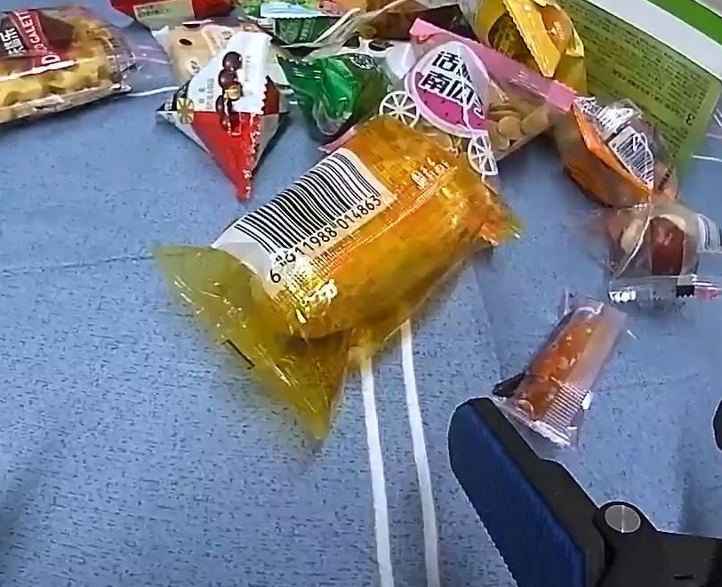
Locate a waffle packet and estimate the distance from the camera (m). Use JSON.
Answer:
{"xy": [31, 61], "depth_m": 0.197}

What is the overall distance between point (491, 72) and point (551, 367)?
0.405 ft

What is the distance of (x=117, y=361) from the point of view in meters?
0.15

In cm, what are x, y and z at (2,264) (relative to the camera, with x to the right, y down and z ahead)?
(-12.4, -0.8, 16.1)

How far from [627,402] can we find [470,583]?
0.285 ft

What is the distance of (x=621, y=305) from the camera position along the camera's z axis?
8.13 inches

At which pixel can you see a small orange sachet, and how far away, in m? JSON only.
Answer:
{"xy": [563, 360], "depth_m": 0.157}

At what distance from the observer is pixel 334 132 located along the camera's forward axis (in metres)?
0.21

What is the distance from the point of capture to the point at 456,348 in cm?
17.9

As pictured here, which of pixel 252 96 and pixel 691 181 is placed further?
pixel 691 181

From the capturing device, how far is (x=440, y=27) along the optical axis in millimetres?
247

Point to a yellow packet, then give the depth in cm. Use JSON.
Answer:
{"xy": [338, 268], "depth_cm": 14.3}

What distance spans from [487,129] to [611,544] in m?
0.16

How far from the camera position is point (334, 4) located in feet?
0.85

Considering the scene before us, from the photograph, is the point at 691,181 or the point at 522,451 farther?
the point at 691,181

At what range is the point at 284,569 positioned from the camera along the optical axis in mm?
125

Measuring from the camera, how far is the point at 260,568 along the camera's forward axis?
0.406ft

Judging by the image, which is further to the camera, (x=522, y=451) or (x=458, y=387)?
(x=458, y=387)

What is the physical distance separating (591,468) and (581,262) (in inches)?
3.53

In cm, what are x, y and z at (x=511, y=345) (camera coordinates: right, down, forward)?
(5.2, 1.8, 18.4)

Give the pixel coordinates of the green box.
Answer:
[622,10]
